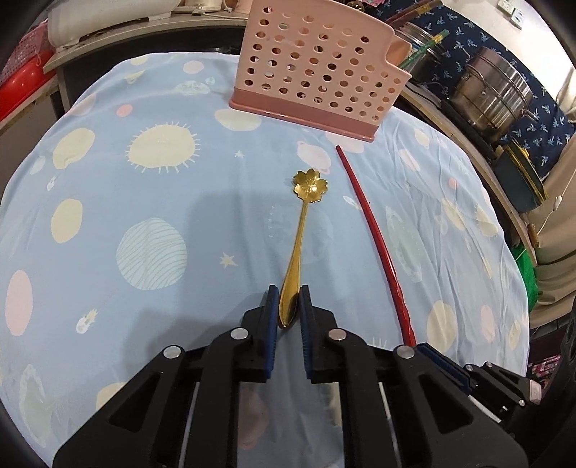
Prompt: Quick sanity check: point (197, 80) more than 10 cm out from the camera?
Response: Yes.

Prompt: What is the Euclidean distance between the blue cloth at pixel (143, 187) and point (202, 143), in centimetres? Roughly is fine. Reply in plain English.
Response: The distance from the blue cloth at pixel (143, 187) to point (202, 143) is 7 cm.

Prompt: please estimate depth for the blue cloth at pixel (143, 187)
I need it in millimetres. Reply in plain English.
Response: Relative to the camera, the blue cloth at pixel (143, 187) sits at a depth of 133 mm.

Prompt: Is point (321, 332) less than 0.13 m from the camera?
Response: Yes.

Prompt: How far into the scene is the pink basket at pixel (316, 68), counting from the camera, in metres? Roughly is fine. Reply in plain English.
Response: The depth of the pink basket at pixel (316, 68) is 0.17 m.

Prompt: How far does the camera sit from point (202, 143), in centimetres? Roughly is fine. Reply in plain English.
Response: Along the camera's viewing axis, point (202, 143) is 17 cm out.

